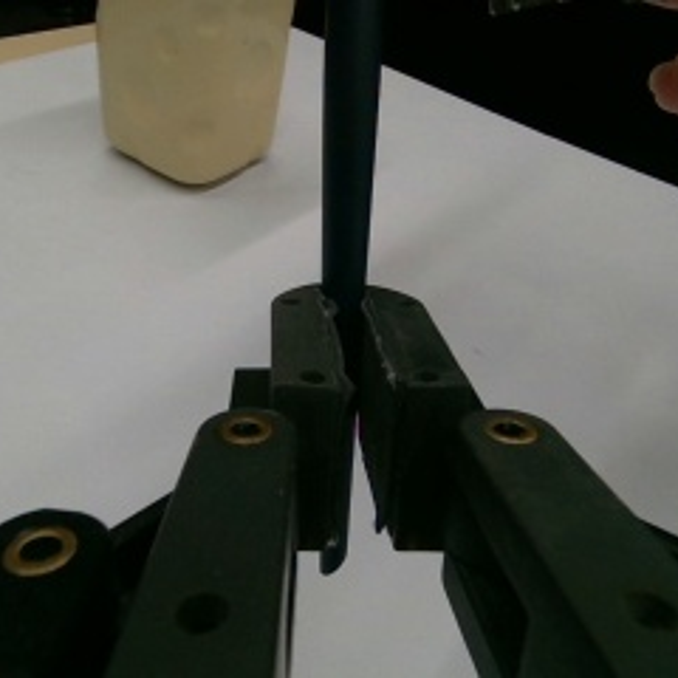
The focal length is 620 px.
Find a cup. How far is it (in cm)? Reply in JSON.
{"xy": [190, 86], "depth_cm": 30.0}
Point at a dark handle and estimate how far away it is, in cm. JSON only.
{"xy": [351, 170], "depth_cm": 8.4}
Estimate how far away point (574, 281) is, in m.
0.34
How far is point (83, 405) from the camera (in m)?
0.23
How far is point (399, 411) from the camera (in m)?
0.08
